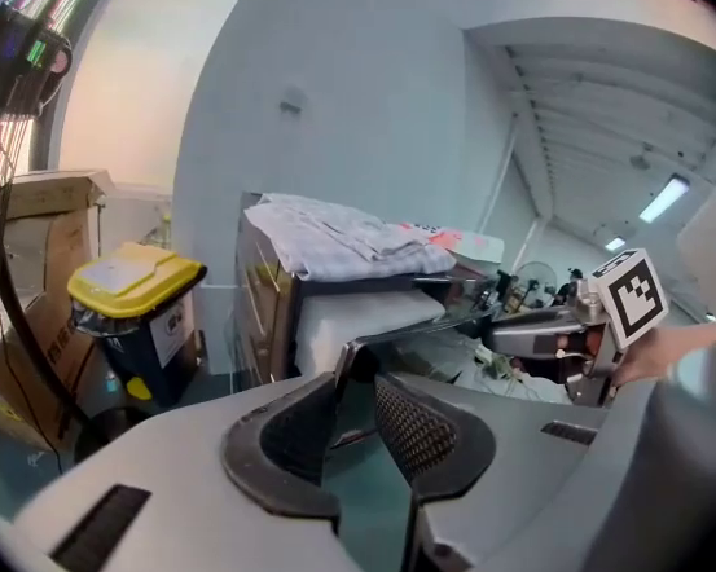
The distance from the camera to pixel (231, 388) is 0.766 m.
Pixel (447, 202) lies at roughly 1.339 m from the camera.
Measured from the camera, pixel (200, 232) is 0.615 m away.
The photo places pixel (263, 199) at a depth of 0.216 m.
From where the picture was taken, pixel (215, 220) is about 0.631 m away.
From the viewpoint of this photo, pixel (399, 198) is 1.076 m away.
